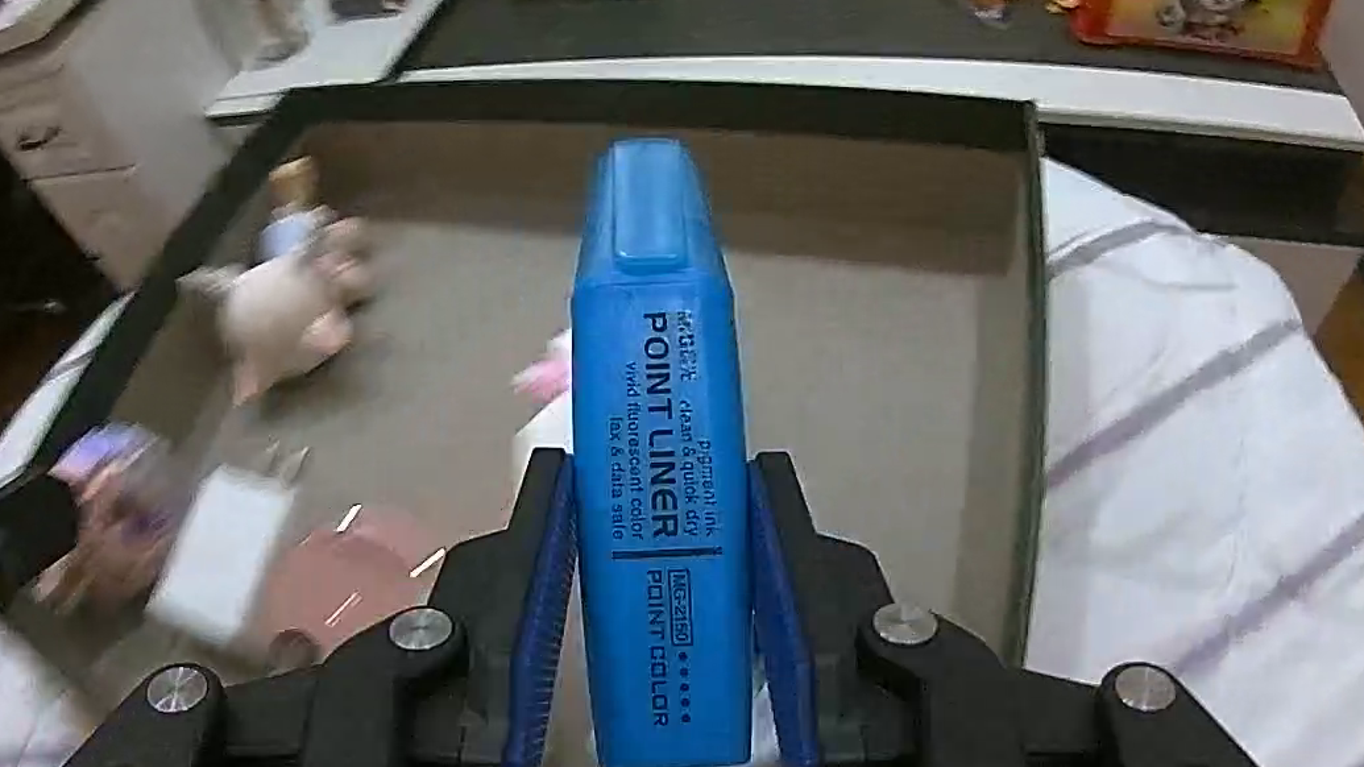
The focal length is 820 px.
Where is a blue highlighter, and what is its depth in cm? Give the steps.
Location: (658, 378)
Opposite edges: (573, 458), (743, 450)
Size in pixels = sqrt((743 - 573)^2 + (458 - 450)^2) = 170 px
Actual size: about 2.4 cm
Distance = focal length * actual size / size in pixels = 820 * 2.4 / 170 = 11.6 cm
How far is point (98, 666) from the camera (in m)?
0.209
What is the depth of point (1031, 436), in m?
0.161
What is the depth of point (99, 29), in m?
0.827
